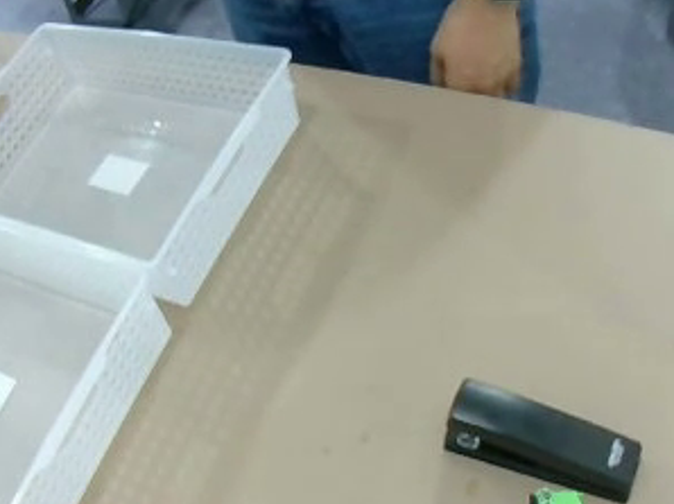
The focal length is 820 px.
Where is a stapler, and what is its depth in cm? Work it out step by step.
Pixel: (541, 439)
Endpoints: (451, 412), (636, 471)
Size in the image = sqrt((636 - 451)^2 + (471 - 412)^2) = 194 px
Actual size ≈ 11.2 cm
Distance = focal length * actual size / size in the image = 820 * 11.2 / 194 = 47.3 cm
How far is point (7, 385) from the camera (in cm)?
59.8
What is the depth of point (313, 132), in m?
0.663
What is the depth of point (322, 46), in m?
0.888
